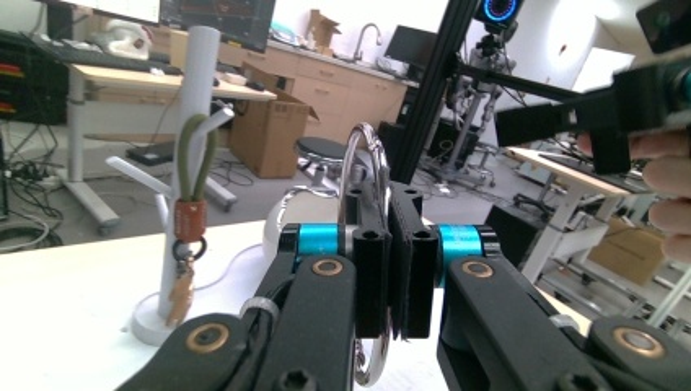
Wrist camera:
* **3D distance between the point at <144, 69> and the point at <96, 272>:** 1.2 meters.
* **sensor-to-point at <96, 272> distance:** 0.4 meters.
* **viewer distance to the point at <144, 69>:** 1.3 meters.
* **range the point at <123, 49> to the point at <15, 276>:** 1.4 meters.
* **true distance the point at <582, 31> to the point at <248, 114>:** 4.6 meters.
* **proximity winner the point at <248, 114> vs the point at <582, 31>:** The point at <248, 114>.
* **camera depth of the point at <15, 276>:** 0.3 meters.
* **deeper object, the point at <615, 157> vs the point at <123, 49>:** The point at <123, 49>.
